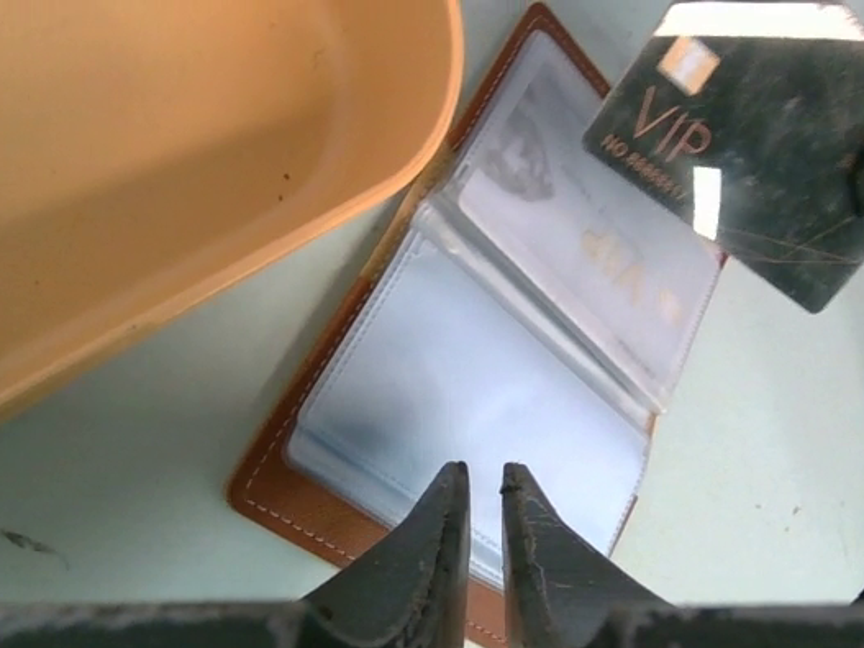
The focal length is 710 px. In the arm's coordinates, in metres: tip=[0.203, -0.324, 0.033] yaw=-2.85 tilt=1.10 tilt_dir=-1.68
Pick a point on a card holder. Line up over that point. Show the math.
Card holder: at (500, 353)
Spot straight below the gripper: (416, 477)
Error right in the image ≈ 0.018 m
Error up in the image ≈ 0.030 m
Image right, in the arm's axes = (cos(yaw), sin(yaw)) = (cos(-2.85), sin(-2.85)) = (-0.958, -0.287)
Image up, in the arm's axes = (-sin(yaw), cos(yaw)) = (0.287, -0.958)
Move = error right × image right + error up × image up = 0.018 × (-0.958, -0.287) + 0.030 × (0.287, -0.958) = (-0.009, -0.034) m
Target = tip + move = (0.203, -0.324) + (-0.009, -0.034) = (0.194, -0.358) m
Distance to move = √((-0.009)² + (-0.034)²) = 0.035 m
Lined up already (within 0.02 m)? 0.035 ≥ 0.02, so no
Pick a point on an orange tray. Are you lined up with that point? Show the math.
Orange tray: at (95, 151)
Spot straight below the gripper: (416, 477)
Error right in the image ≈ -0.072 m
Error up in the image ≈ 0.061 m
Image right, in the arm's axes = (cos(yaw), sin(yaw)) = (cos(-2.85), sin(-2.85)) = (-0.958, -0.287)
Image up, in the arm's axes = (-sin(yaw), cos(yaw)) = (0.287, -0.958)
Move = error right × image right + error up × image up = -0.072 × (-0.958, -0.287) + 0.061 × (0.287, -0.958) = (0.086, -0.038) m
Target = tip + move = (0.203, -0.324) + (0.086, -0.038) = (0.289, -0.362) m
Distance to move = √(0.086² + (-0.038)²) = 0.094 m
Lined up (within 0.02 m)? 0.094 ≥ 0.02, so no
